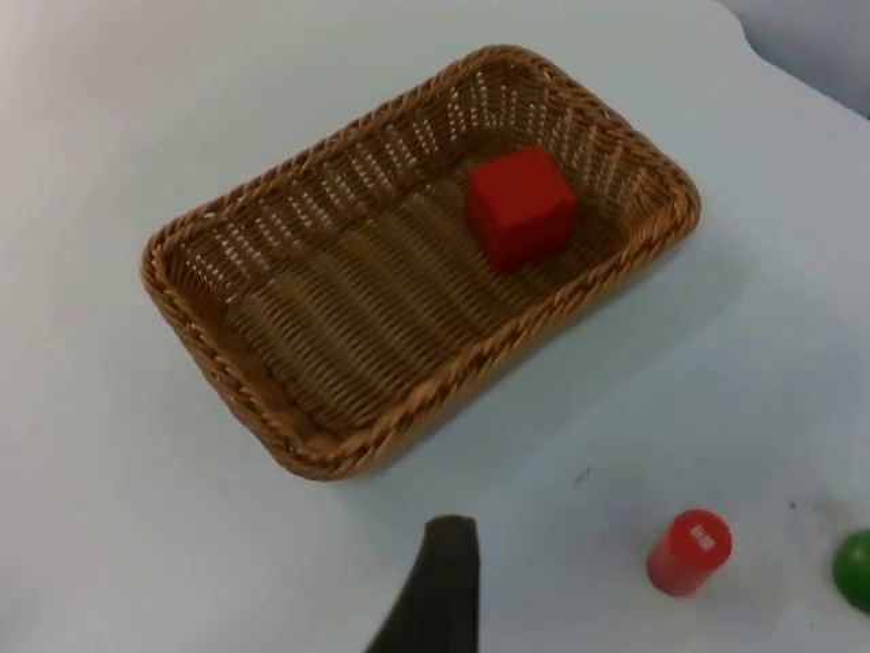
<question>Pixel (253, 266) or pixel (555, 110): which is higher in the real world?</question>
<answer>pixel (555, 110)</answer>
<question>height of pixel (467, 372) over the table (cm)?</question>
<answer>5.8</answer>
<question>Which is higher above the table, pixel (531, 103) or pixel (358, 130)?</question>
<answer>pixel (358, 130)</answer>
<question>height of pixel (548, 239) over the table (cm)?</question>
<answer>3.7</answer>
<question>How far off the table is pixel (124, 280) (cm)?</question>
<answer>0.0</answer>
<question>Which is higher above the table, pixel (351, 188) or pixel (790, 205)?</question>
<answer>pixel (351, 188)</answer>
